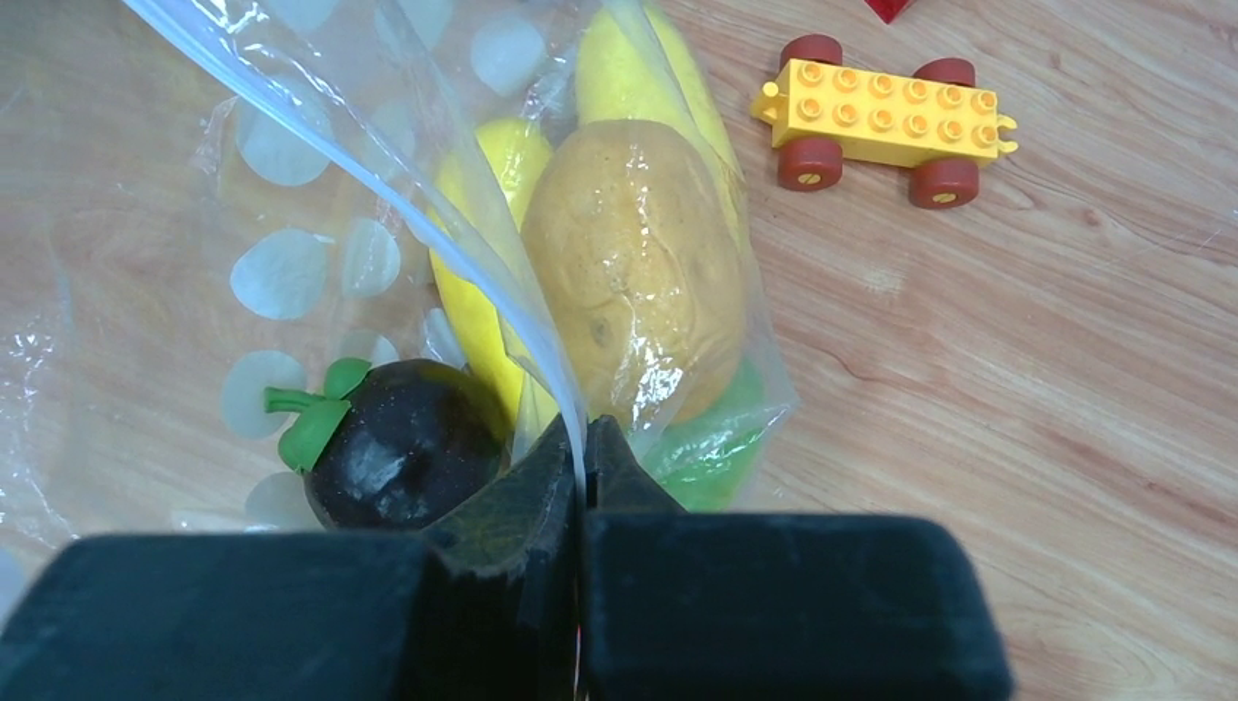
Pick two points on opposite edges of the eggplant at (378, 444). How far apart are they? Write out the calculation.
Physical span ≈ 6.0 cm
Opposite edges: (302, 474), (497, 398)
Apparent span = √((497 - 302)² + (474 - 398)²) = 209 px
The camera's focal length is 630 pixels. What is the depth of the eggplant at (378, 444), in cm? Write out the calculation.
Distance = focal length × physical span / apparent span = 630 × 6.0 / 209 = 18.1 cm
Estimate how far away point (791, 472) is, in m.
0.26
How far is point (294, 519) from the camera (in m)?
0.23
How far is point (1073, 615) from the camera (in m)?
0.27
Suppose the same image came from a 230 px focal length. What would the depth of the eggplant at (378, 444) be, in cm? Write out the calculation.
Distance = focal length × physical span / apparent span = 230 × 6.0 / 209 = 6.6 cm
